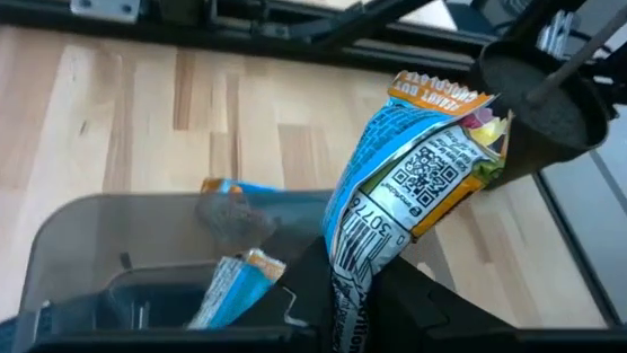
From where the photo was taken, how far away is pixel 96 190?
248mm

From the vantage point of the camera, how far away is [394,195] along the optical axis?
7.5cm

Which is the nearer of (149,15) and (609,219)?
(149,15)

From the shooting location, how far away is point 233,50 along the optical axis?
35.1 cm

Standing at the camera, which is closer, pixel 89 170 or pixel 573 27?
pixel 89 170

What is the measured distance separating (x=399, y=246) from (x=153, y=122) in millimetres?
264

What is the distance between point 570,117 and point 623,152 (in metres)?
2.24

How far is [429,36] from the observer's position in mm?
435

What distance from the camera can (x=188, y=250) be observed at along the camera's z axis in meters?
0.23

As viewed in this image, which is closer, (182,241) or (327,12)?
(182,241)

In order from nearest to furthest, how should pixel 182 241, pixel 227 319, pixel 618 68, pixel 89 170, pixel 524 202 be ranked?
pixel 227 319, pixel 182 241, pixel 89 170, pixel 524 202, pixel 618 68

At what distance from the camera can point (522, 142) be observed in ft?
0.92

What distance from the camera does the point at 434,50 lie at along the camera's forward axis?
439 millimetres

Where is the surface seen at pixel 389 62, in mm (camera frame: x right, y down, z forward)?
(82, -122, 396)

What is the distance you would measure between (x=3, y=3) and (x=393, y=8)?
320 mm

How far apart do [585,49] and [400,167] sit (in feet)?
0.92

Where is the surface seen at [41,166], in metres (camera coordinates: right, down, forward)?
(-0.185, -0.007, 0.245)

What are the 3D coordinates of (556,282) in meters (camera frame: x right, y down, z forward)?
(0.218, 0.095, 0.322)

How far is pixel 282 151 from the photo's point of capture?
312 millimetres

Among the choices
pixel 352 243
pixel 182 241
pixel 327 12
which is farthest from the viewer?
pixel 327 12

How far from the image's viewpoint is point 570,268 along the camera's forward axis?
1.100 ft

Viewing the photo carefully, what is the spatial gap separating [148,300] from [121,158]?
109 mm

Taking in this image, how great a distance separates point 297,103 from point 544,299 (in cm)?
27.8
